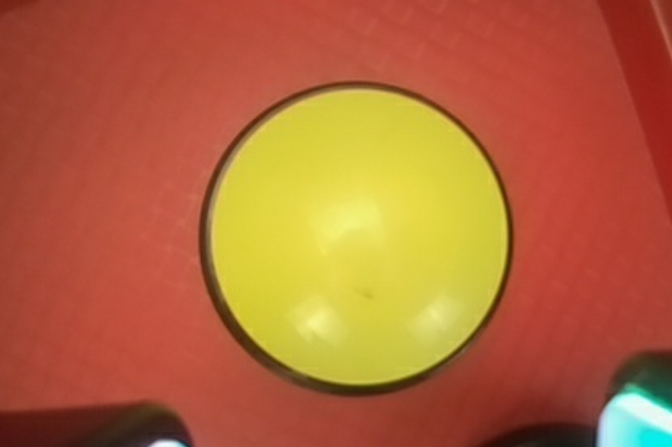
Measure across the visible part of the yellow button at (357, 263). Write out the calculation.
Actual span ~ 7.2 cm
Edges: (357, 85), (357, 390)
Apparent span = 390 - 85 = 305 px
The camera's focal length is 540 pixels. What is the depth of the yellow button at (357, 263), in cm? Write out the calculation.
Depth = focal length * actual span / apparent span = 540 * 7.2 / 305 = 12.7 cm
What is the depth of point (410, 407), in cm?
15.9
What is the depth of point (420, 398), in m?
0.159
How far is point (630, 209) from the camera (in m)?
0.168
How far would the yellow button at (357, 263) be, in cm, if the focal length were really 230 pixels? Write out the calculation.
Depth = focal length * actual span / apparent span = 230 * 7.2 / 305 = 5.4 cm
